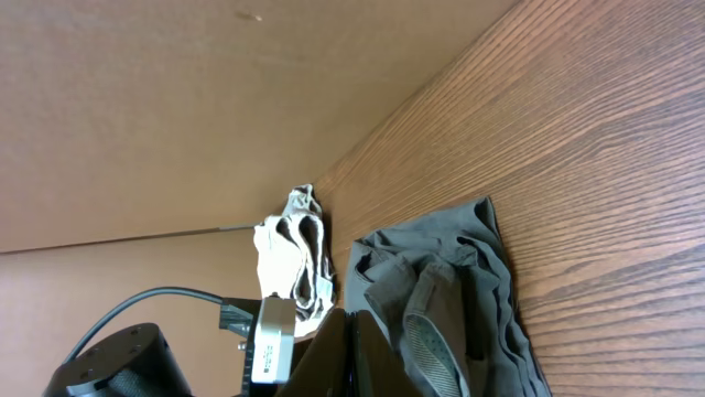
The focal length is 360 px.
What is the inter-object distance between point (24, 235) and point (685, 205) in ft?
3.309

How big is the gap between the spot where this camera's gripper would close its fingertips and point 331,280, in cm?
56.4

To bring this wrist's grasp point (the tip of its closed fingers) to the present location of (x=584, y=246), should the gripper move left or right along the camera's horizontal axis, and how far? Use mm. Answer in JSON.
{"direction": "right", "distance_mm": 193}

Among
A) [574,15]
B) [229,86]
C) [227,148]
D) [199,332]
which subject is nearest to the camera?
[574,15]

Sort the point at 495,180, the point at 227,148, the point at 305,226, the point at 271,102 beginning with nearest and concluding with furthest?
1. the point at 495,180
2. the point at 271,102
3. the point at 227,148
4. the point at 305,226

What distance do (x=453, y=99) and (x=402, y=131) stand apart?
0.098m

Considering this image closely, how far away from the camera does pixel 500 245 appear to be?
0.355 m

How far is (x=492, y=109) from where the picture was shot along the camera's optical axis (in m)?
0.374

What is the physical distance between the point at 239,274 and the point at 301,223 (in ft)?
1.454

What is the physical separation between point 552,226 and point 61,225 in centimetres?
85.9

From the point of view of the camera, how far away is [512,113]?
1.158ft

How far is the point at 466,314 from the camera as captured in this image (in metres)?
0.369

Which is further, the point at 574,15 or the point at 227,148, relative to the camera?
the point at 227,148

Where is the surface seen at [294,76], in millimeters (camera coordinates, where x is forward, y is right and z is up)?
(401, -61, 135)

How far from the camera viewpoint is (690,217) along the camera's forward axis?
235mm

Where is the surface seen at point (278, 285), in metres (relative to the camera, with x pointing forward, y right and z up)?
(0.763, -0.152, -0.188)

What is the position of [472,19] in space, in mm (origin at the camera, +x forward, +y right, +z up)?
(364, 126, 182)

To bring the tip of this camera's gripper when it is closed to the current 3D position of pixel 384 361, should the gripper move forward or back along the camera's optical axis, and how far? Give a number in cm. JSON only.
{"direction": "back", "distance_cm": 3.1}

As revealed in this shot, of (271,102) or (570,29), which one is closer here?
(570,29)

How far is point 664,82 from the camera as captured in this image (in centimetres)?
25.0

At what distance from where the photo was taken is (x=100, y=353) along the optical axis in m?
0.232

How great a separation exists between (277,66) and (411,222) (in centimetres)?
25.3

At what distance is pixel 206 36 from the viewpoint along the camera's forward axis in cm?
32.5

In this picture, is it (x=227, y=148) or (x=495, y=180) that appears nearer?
(x=495, y=180)

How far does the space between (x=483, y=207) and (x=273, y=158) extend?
0.357m

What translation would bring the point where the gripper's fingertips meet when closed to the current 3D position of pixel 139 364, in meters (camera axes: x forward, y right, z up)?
(0.120, -0.127, -0.067)

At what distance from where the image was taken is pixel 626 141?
0.268 metres
